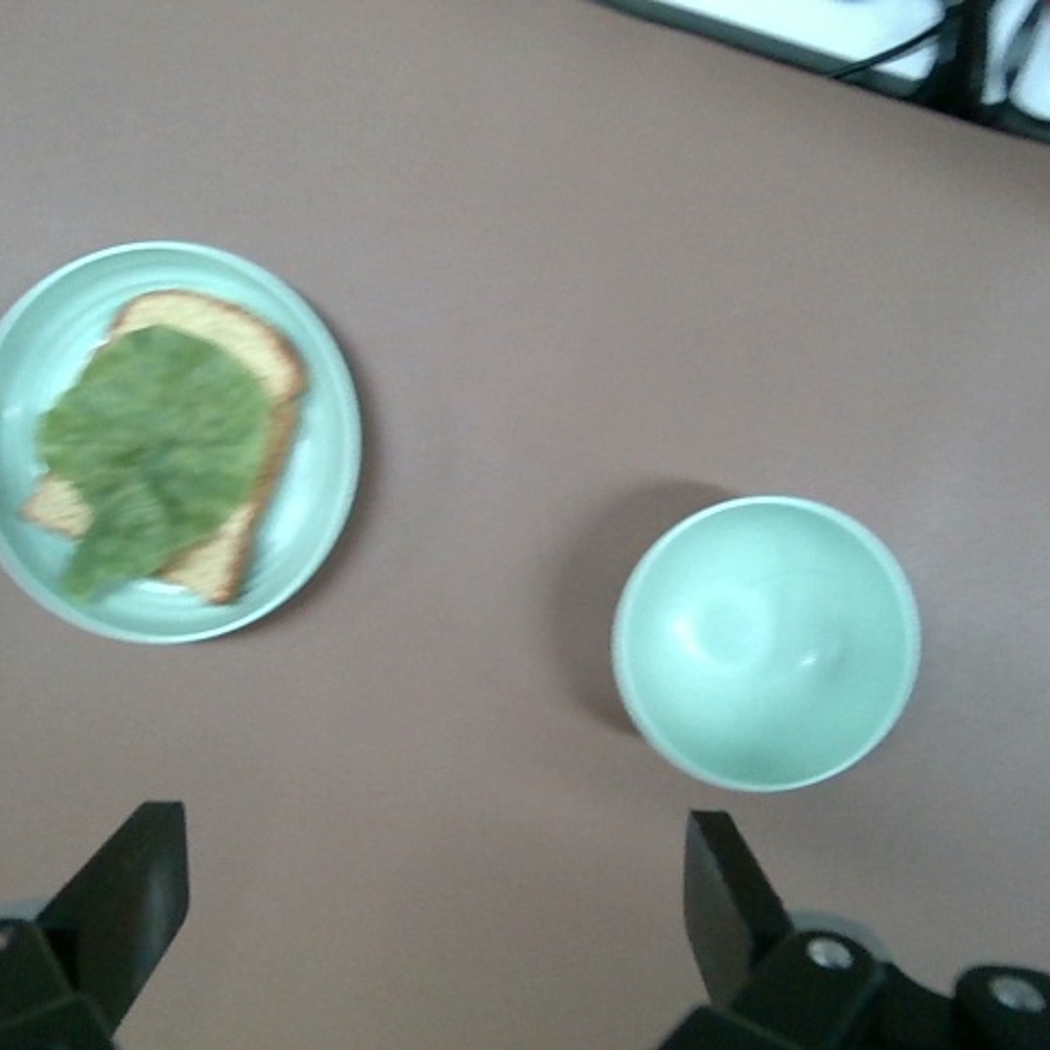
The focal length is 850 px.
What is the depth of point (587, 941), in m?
0.45
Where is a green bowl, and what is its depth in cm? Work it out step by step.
Position in the image: (768, 624)
Edges: (613, 644), (919, 644)
Apparent size = 919 - 613 = 306 px
Real size ≈ 13.8 cm
Distance = focal length * real size / apparent size = 850 * 13.8 / 306 = 38.3 cm
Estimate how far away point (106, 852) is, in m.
0.13
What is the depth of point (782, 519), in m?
0.40
